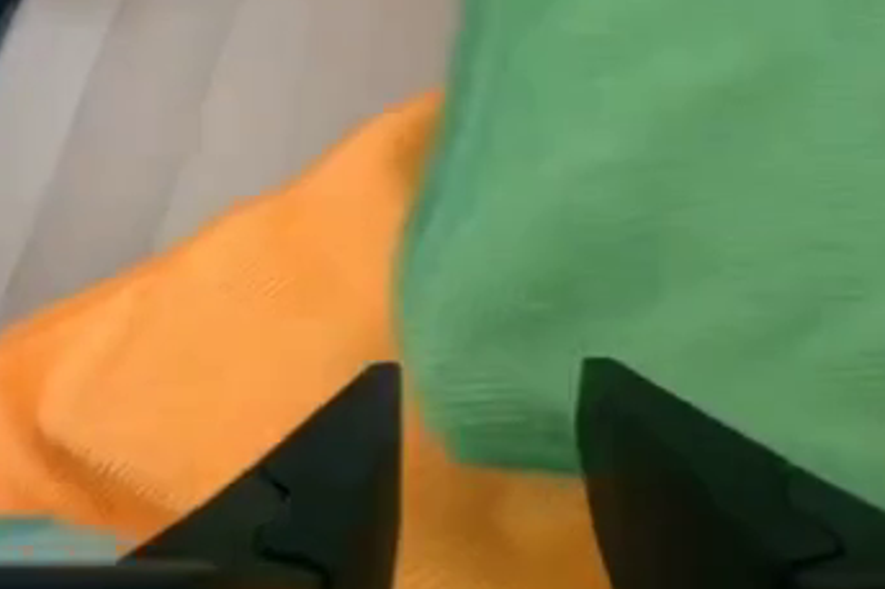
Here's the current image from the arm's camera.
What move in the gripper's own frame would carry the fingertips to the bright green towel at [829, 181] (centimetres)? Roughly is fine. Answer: To get to the bright green towel at [829, 181]: 6cm to the right, 2cm up and 4cm forward.
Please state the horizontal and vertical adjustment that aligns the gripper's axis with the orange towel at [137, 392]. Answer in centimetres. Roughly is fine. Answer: The sideways and vertical offset from the gripper's axis to the orange towel at [137, 392] is 7cm to the left and 4cm down.
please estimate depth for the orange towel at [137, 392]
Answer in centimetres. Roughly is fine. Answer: Its depth is about 19cm.
